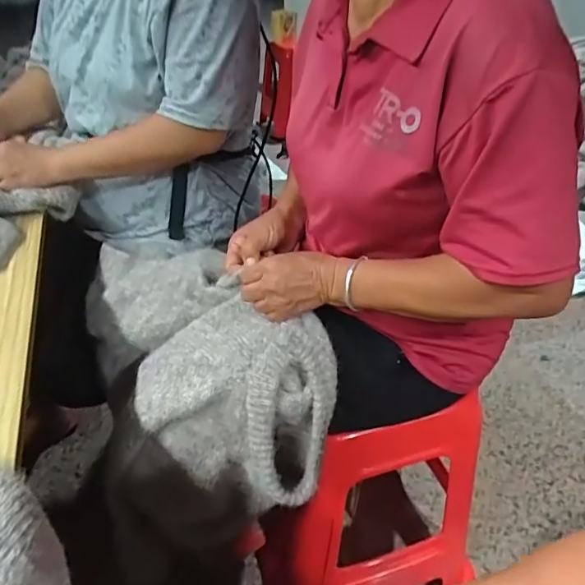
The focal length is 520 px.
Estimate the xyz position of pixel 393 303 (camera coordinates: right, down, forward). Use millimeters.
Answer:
(108, 12, 560)

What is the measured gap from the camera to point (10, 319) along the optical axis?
21.88 inches

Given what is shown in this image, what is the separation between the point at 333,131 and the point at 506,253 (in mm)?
226

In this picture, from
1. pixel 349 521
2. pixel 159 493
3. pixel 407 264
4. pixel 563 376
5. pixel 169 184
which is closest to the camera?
pixel 407 264

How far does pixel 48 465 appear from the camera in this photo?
3.990 ft

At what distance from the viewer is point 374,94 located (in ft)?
1.681

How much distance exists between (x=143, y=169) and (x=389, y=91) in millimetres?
442

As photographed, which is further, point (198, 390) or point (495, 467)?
point (495, 467)

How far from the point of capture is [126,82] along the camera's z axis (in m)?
0.737

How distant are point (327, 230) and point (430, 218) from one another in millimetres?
123

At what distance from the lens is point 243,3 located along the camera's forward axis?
0.701m

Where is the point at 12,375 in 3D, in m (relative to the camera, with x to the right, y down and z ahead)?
(-0.263, 0.078, 0.490)

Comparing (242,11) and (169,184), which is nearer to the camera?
(242,11)

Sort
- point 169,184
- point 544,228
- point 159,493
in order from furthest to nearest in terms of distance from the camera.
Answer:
point 169,184 → point 159,493 → point 544,228

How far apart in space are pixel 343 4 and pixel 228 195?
0.391 meters

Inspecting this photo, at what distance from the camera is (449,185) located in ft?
1.628

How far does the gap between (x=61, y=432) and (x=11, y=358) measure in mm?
857

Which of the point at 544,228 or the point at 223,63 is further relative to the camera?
the point at 223,63

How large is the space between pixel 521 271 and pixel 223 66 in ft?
1.587

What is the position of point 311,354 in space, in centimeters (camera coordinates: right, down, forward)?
(2.2, 7.1, 59.6)

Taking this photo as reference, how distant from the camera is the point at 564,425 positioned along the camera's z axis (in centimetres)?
134.0

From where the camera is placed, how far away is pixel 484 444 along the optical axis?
1.285 meters

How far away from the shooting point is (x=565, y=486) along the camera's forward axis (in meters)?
1.184
